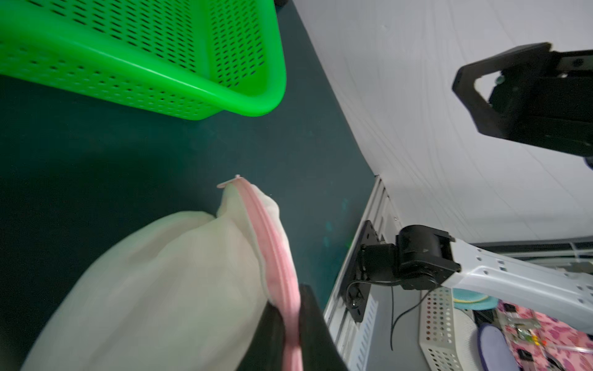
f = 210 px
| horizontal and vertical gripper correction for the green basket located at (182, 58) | 122mm to the left / 96mm up |
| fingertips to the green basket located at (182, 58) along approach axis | 199mm |
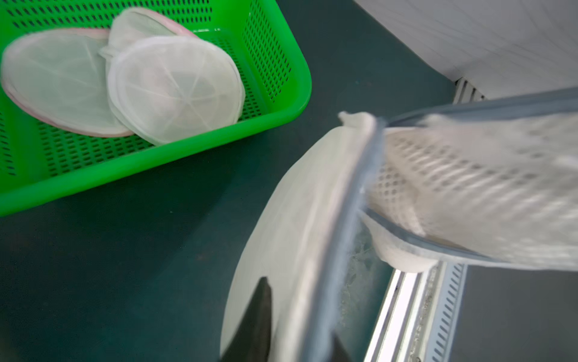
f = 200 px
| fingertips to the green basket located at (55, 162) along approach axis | 157mm |
